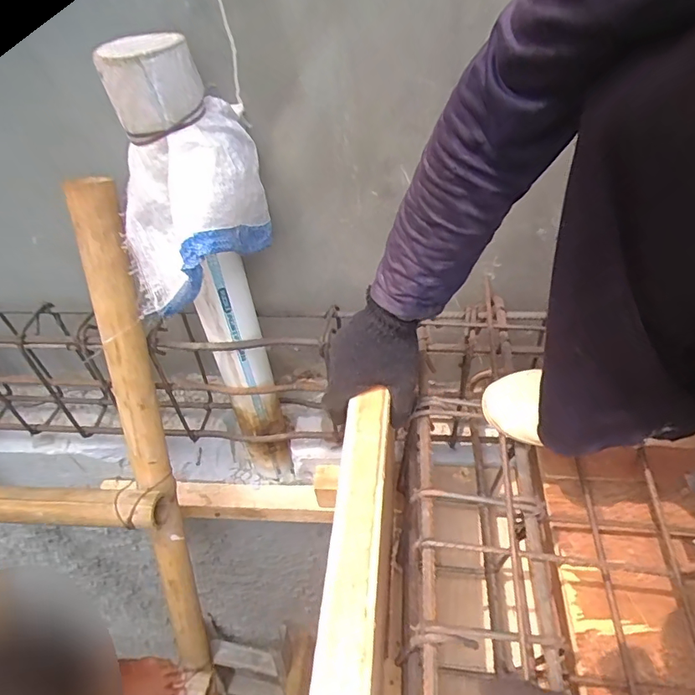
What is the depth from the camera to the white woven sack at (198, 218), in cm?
54.3
